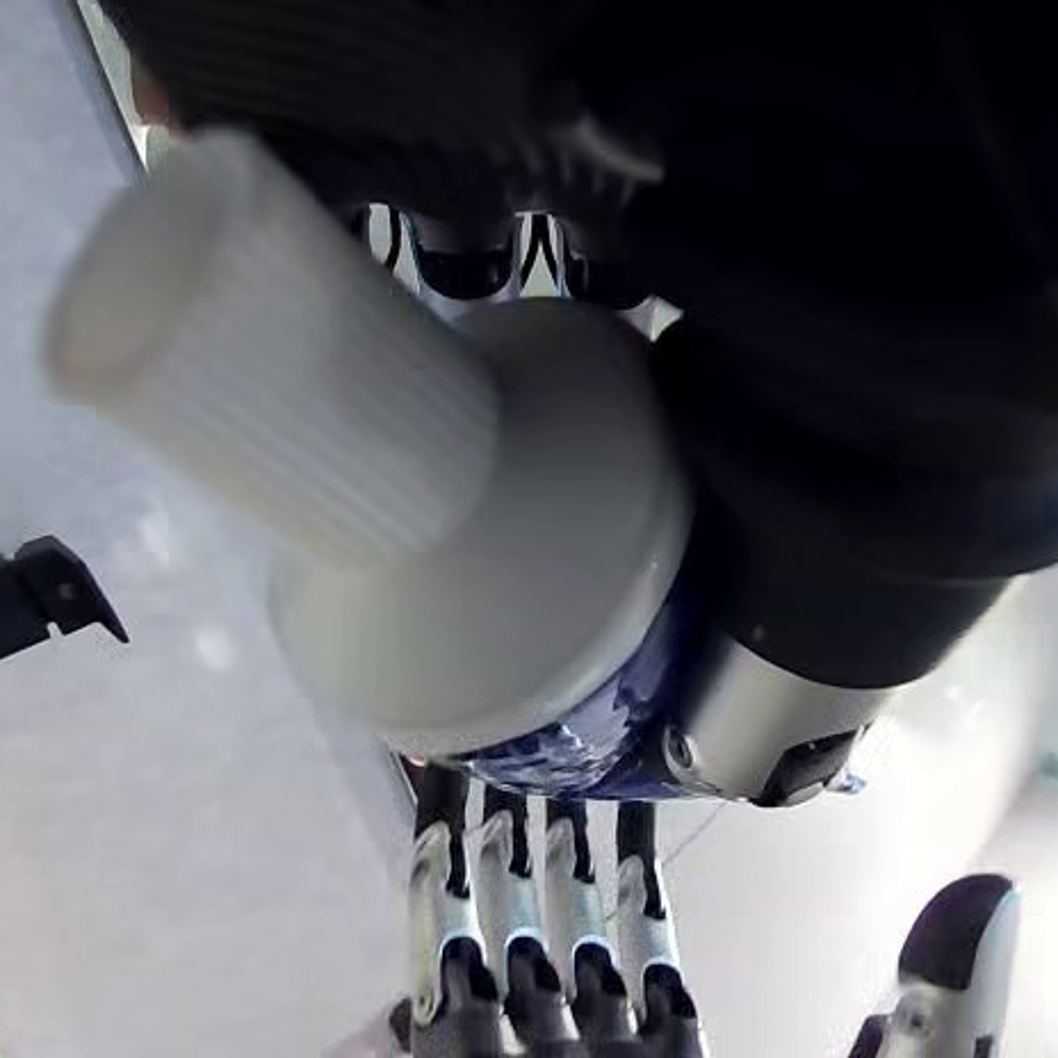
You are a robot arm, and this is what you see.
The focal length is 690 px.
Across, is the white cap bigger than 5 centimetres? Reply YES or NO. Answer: NO
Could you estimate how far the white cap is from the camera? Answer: 5.6 centimetres
